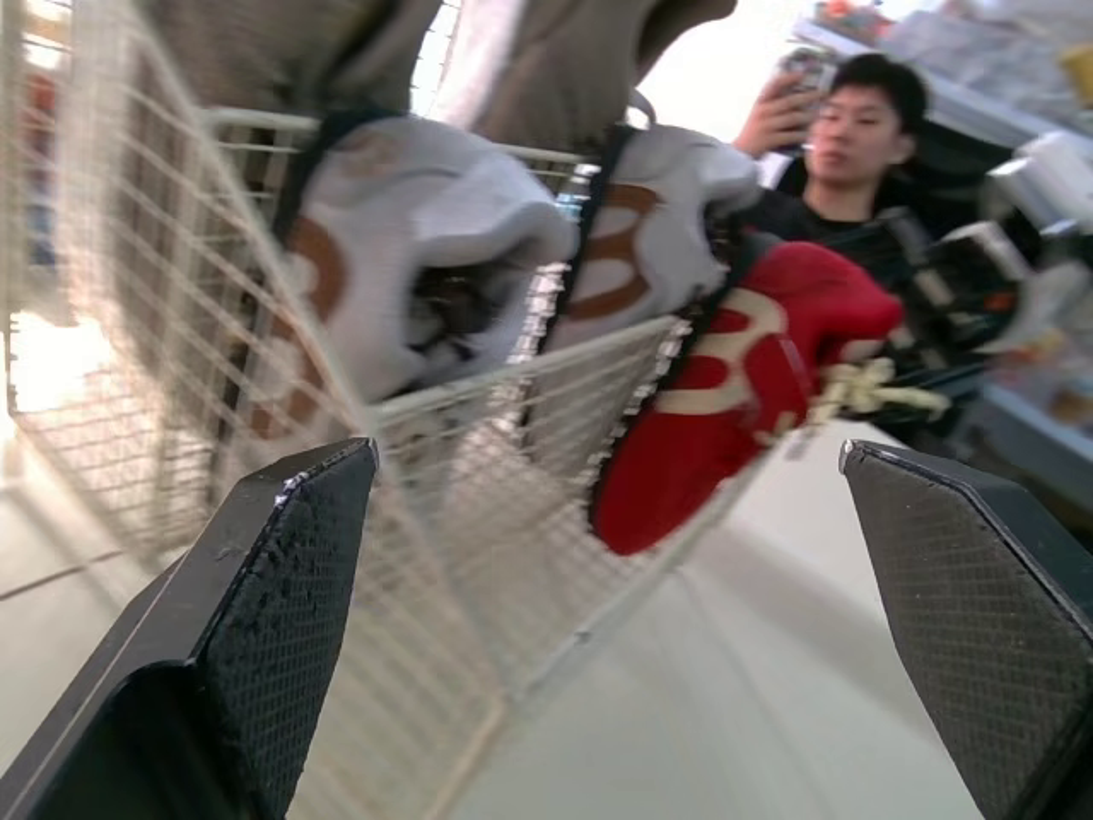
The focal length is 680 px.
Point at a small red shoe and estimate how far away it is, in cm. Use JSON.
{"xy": [742, 388], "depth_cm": 27.9}
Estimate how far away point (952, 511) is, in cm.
7.5
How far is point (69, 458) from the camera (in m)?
0.277
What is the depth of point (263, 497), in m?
0.073
